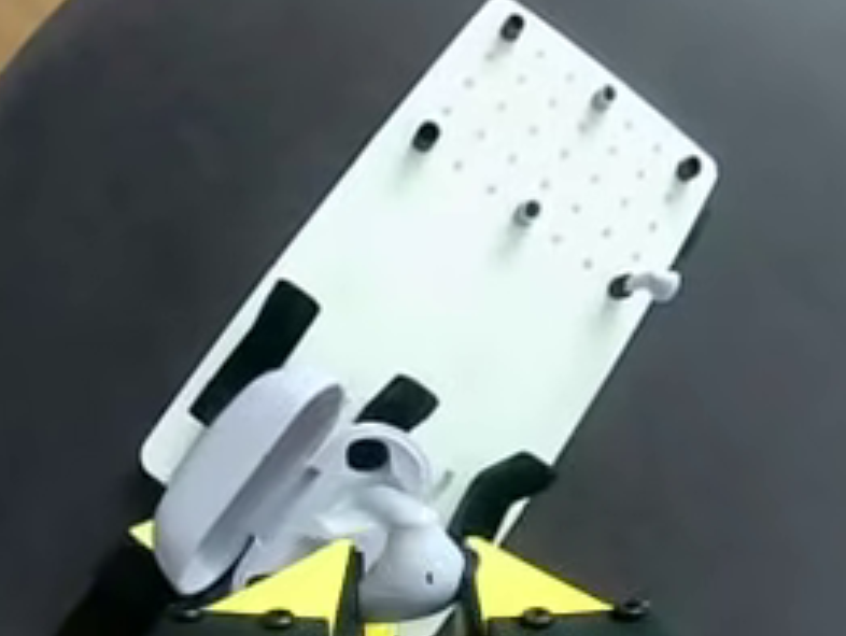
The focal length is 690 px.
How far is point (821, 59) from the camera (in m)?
0.395
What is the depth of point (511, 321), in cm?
31.9
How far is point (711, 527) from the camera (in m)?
0.334
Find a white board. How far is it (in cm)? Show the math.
Position in the image: (460, 295)
Endpoints: (311, 218), (572, 424)
Apparent size = sqrt((572 - 311)^2 + (424 - 218)^2) = 333 px
Physical size ≈ 15.6 cm
Distance = focal length * physical size / apparent size = 690 * 15.6 / 333 = 32.3 cm
